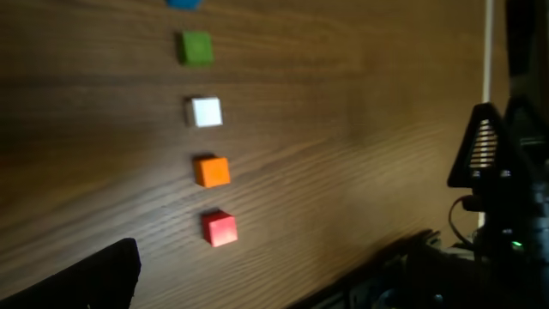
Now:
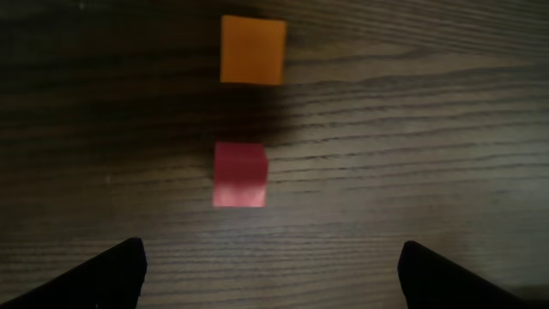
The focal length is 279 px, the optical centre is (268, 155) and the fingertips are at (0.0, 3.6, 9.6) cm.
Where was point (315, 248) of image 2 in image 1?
[265, 259]
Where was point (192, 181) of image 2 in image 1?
[193, 243]
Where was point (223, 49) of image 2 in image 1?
[205, 175]
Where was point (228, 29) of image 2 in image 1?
[206, 167]
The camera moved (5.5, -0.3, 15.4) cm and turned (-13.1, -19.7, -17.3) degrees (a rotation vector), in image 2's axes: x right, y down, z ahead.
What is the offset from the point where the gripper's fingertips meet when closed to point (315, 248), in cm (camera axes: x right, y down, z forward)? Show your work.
In image 1: (265, 259)
Lens distortion: small
With the camera's turn undone = (265, 259) rotated by (13.1, 19.7, 17.3) degrees = (339, 203)
Parallax in y = 203 − 248 = -45 px
Pixels from centre = 203 − 155 = 48 px
Depth = (focal length × move down − pixels from centre × move ahead) ÷ parallax = (279 × (-0.3) − 48 × 15.4) ÷ (-45) = (-83.7 − 739.2) ÷ (-45) = -822.9 ÷ (-45) = 18.3 cm
Right of the camera = (x − centre x) × depth ÷ focal length = (315 − 268) × 18.3 ÷ 279 = 3.1 cm
Down from the camera = (y − centre y) × depth ÷ focal length = (248 − 155) × 18.3 ÷ 279 = 6.1 cm
From the fingertips = (right, down, depth) − fingertips = (3.1, 6.1, 18.3) − (0.0, 3.6, 9.6) = (3.1, 2.5, 8.7) cm
If I closed now, would that point be between the fingertips? no
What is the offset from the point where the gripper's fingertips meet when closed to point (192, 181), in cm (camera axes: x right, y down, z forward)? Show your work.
In image 1: (193, 243)
Lens distortion: small
With the camera's turn undone = (193, 243) rotated by (13.1, 19.7, 17.3) degrees = (279, 165)
Parallax in x = 279 − 192 = 87 px
Pixels from centre = 279 − 268 = 11 px
Depth = (focal length × move right − pixels from centre × move ahead) ÷ parallax = (279 × 5.5 − 11 × 15.4) ÷ 87 = (1534.5 − 169.4) ÷ 87 = 1365.1 ÷ 87 = 15.7 cm
Right of the camera = (x − centre x) × depth ÷ focal length = (192 − 268) × 15.7 ÷ 279 = -4.3 cm
Down from the camera = (y − centre y) × depth ÷ focal length = (181 − 155) × 15.7 ÷ 279 = 1.5 cm
From the fingertips = (right, down, depth) − fingertips = (-4.3, 1.5, 15.7) − (0.0, 3.6, 9.6) = (-4.3, -2.1, 6.1) cm
If I closed now, would that point be between the fingertips? no
